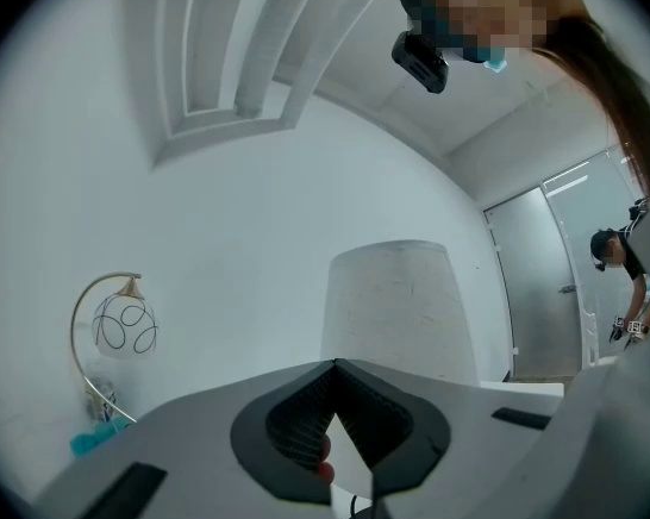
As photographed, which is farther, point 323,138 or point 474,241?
point 474,241

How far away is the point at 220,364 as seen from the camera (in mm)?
420

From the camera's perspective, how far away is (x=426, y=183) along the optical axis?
1.343 meters

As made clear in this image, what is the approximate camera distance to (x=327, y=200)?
30.32 inches

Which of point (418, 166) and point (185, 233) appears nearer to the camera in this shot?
point (185, 233)

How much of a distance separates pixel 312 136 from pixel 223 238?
72.2 centimetres

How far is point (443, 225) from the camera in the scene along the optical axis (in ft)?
4.108

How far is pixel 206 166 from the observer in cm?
57.5

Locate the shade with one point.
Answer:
(398, 312)

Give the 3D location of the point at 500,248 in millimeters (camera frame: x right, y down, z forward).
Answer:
(2553, -210, 1955)

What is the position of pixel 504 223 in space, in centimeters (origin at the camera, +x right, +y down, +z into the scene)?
(262.1, -58.9, 192.7)

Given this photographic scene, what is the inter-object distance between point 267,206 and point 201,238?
0.816ft

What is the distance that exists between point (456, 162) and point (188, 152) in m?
3.494

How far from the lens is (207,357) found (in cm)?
41.2

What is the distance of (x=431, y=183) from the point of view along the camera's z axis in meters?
1.400

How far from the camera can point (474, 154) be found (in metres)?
2.117

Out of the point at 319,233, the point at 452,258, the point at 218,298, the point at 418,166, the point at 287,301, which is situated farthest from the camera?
the point at 418,166

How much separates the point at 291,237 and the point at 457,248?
137.8 cm
